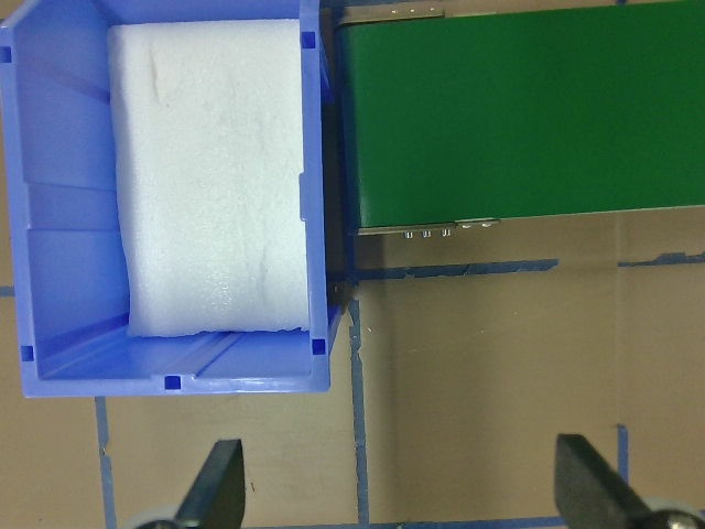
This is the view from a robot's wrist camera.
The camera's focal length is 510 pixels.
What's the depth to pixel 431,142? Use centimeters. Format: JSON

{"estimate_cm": 38.2}

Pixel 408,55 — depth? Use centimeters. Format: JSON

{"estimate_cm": 37.6}

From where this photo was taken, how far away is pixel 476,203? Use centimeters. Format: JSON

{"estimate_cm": 38.4}

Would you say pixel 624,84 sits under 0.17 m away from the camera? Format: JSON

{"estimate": false}

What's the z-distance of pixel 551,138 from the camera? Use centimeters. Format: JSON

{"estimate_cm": 37.8}

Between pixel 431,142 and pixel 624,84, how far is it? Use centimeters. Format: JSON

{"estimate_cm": 14.6}

